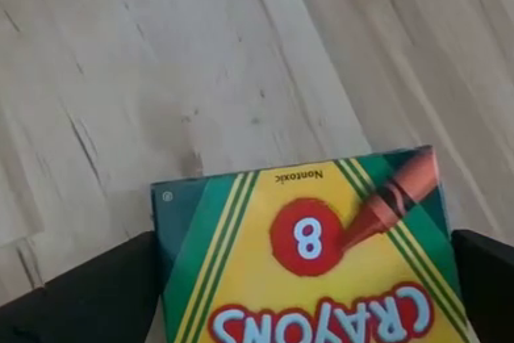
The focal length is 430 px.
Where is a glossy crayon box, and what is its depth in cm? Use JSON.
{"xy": [312, 284], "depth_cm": 8.9}
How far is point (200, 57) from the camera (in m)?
0.109
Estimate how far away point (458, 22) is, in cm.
11.1
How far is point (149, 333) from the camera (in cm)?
10.0
